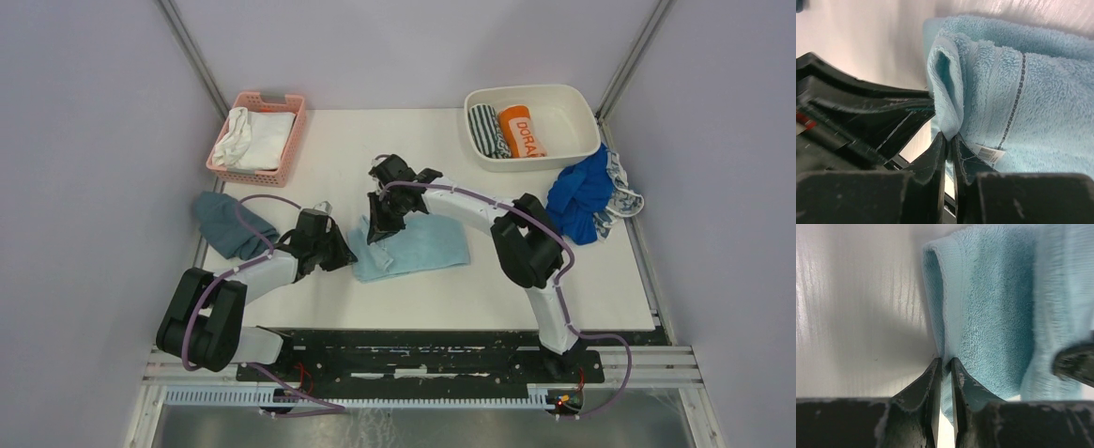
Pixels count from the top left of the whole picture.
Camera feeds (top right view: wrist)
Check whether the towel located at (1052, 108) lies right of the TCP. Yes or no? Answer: Yes
